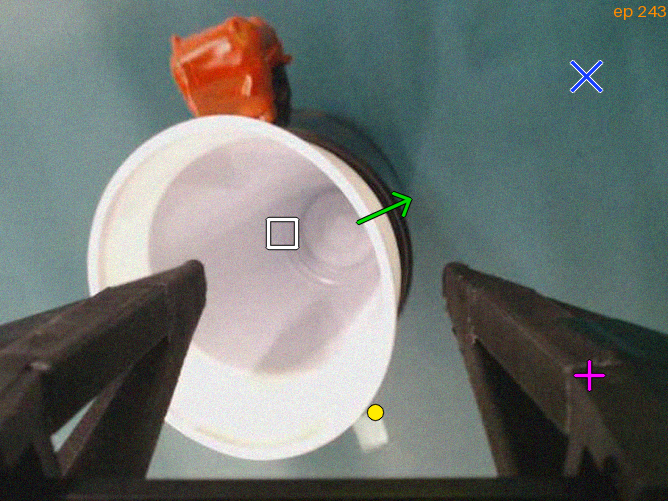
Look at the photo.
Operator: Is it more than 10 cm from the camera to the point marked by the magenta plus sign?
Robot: No
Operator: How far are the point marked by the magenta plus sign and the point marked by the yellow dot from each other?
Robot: The distance is about 20.0 cm.
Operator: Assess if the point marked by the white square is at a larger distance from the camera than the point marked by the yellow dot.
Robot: No
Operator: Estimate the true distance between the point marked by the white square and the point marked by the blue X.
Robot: Estimated: 11.3 cm.
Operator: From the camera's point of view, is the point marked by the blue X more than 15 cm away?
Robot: Yes
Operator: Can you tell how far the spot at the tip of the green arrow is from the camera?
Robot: About 23.1 cm from the camera.
